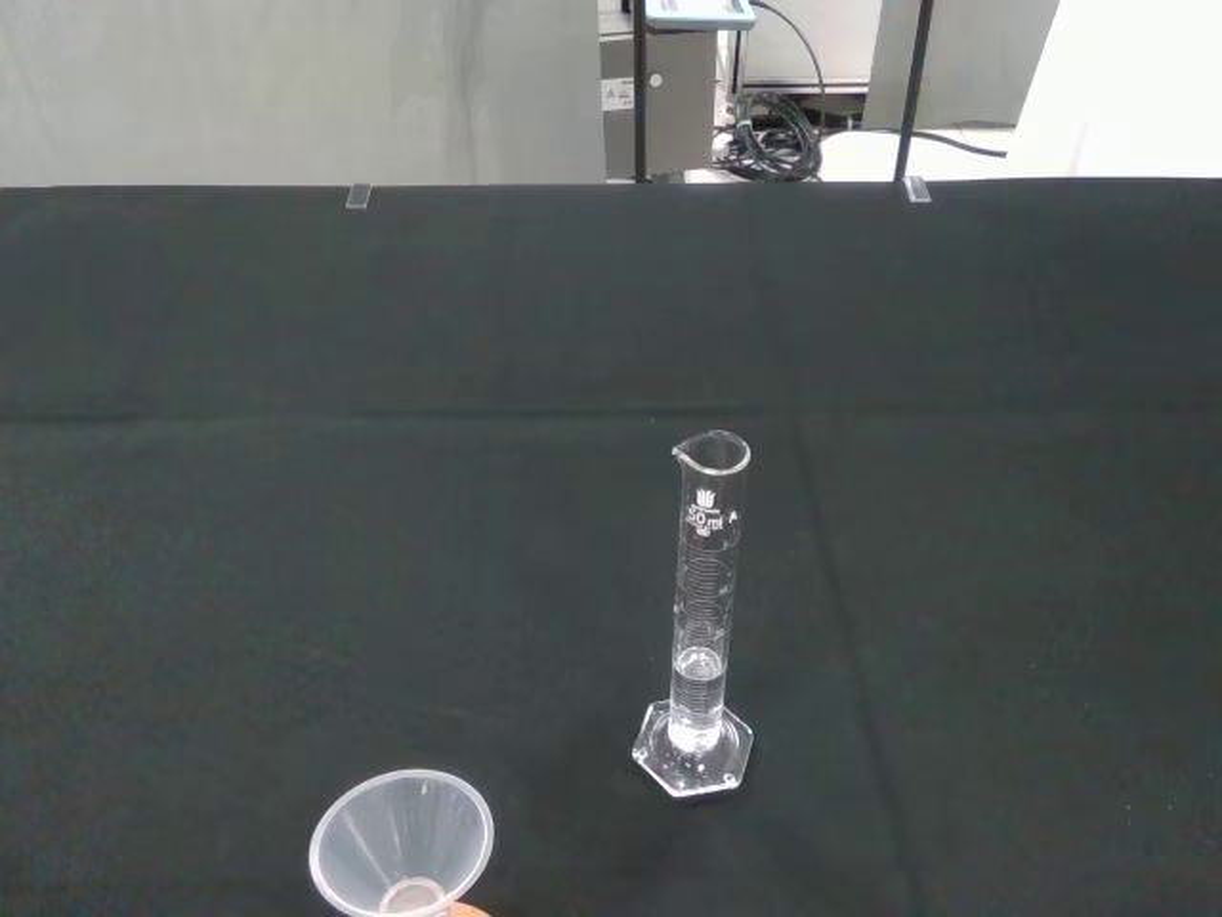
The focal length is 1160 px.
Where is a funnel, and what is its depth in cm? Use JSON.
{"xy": [405, 849], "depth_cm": 43.3}
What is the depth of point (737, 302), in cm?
91.1
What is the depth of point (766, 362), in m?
0.85
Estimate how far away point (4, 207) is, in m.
1.02
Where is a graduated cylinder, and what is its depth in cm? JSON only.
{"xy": [703, 616], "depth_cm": 51.8}
